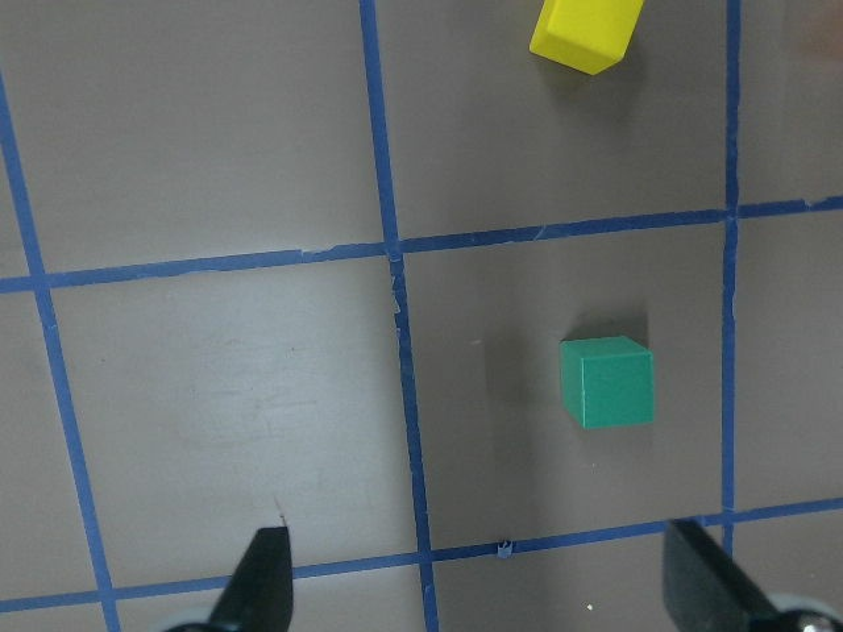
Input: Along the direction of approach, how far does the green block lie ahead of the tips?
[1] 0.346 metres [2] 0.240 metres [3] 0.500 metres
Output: 2
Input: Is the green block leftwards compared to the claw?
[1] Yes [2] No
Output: 2
